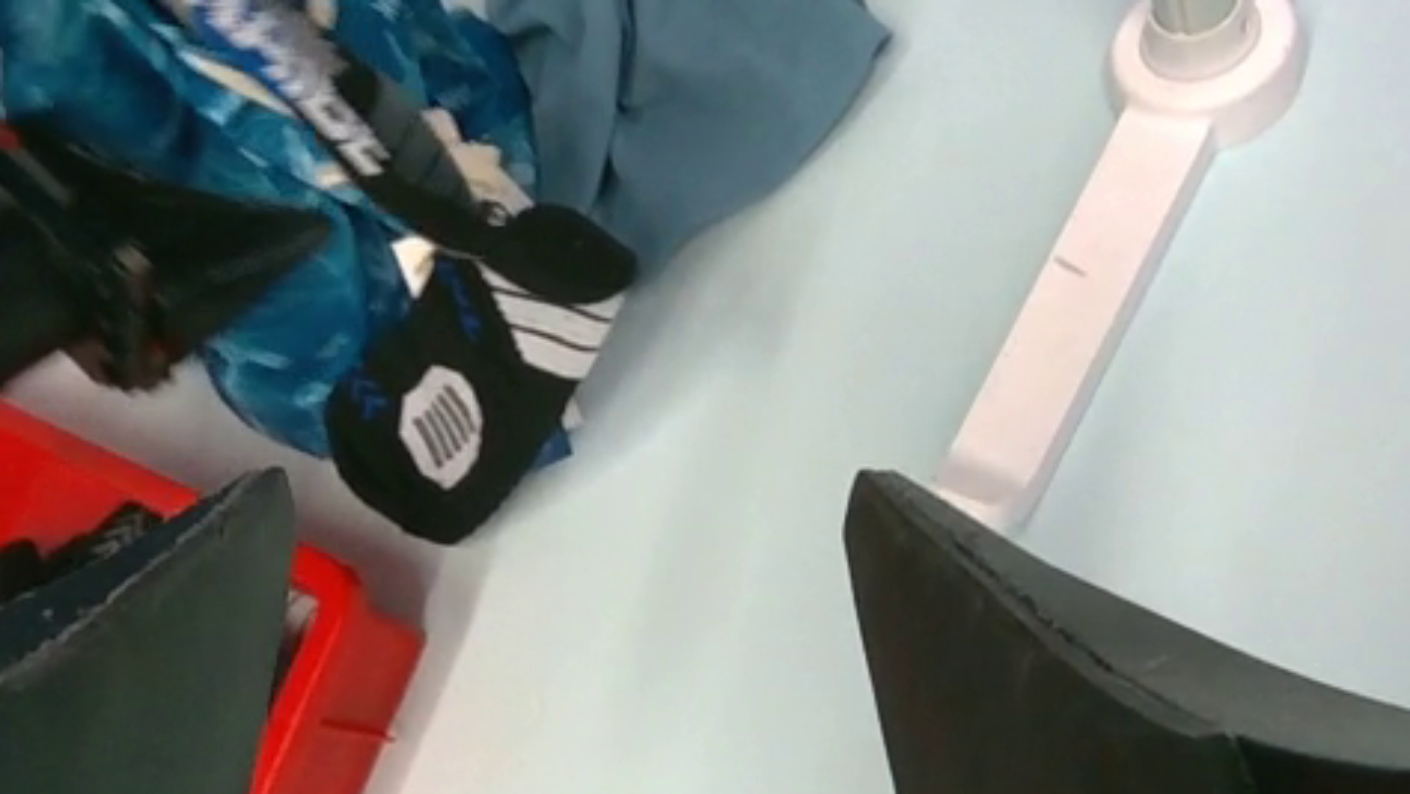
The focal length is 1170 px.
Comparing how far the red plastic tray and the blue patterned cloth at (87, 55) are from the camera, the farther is the red plastic tray.
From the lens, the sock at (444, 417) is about 45.5cm away.
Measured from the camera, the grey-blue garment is 53.0cm away.
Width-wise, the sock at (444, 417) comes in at 7.1cm.
